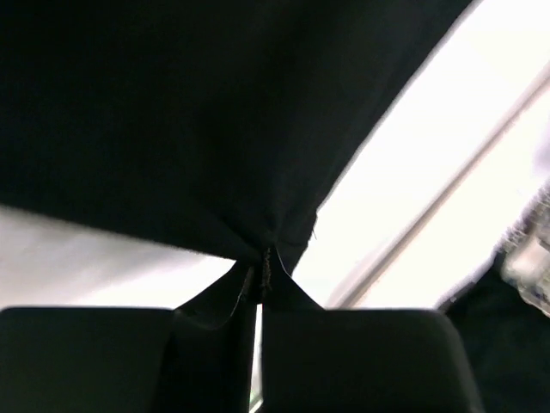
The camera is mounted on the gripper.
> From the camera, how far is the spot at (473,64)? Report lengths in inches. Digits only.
9.3
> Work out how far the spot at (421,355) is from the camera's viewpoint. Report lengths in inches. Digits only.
1.2
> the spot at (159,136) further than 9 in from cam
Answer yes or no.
No
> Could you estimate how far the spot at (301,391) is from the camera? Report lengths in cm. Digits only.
2.9
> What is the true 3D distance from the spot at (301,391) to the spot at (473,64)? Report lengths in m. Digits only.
0.277
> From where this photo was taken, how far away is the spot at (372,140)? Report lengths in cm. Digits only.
20.9
